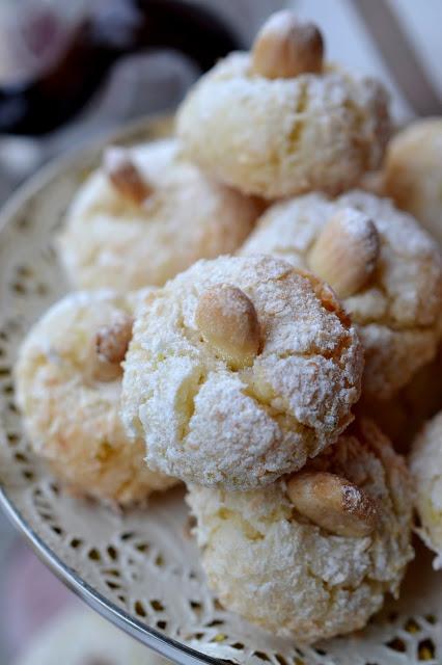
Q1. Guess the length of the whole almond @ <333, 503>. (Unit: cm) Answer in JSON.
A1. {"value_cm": 2}

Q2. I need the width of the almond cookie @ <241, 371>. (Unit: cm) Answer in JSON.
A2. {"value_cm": 5}

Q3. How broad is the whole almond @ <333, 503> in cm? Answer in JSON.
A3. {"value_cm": 1}

